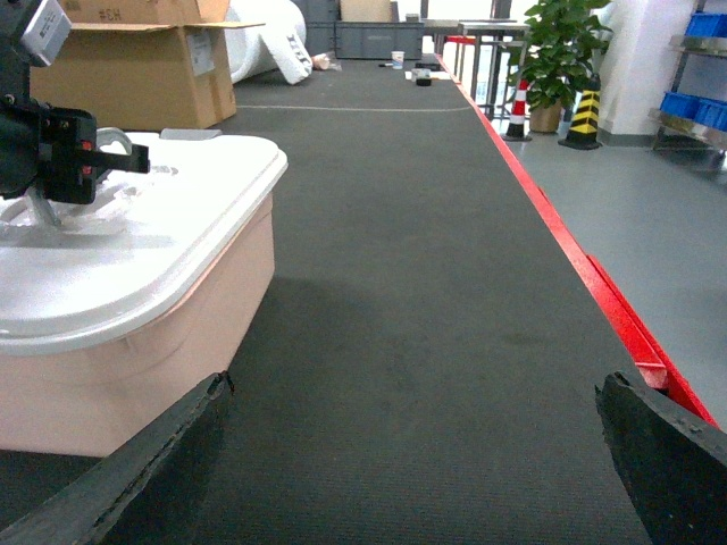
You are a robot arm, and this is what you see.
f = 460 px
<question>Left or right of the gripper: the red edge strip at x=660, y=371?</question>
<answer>Right</answer>
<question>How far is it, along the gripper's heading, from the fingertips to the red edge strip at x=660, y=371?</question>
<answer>About 10.2 inches</answer>
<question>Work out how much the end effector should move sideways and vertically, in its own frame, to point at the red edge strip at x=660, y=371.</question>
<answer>10.3 inches to the right / 8.7 inches down</answer>
